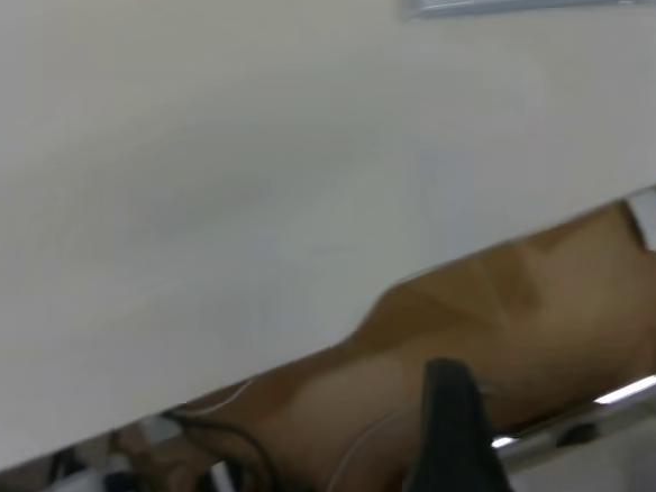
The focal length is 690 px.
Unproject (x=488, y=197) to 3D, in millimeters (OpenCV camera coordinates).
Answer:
(109, -33, 467)

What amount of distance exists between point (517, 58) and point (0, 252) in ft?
1.22

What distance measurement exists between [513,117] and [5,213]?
0.35 metres

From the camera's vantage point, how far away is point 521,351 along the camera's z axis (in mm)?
1323

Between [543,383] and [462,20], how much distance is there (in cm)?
97.7

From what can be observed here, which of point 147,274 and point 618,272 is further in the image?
point 618,272

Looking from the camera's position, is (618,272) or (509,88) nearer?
(509,88)

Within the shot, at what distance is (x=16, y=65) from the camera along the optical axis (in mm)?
474

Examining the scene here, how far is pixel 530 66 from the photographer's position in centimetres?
49.1

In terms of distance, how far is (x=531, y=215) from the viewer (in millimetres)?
465

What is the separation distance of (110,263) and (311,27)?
21.4 cm

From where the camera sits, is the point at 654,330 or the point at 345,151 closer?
the point at 345,151

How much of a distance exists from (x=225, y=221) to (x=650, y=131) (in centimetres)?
30.2

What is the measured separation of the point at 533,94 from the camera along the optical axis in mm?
486

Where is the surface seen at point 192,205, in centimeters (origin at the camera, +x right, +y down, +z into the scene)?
(-9.0, -2.7, 45.7)

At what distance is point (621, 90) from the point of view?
490mm

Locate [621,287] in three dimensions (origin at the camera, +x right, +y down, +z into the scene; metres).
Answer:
(0.582, 0.081, 1.365)

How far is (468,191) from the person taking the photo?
0.47 metres

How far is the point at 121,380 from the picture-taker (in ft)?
1.41

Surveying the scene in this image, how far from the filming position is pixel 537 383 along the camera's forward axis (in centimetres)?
131.5

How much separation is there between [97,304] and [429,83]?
26.9 centimetres
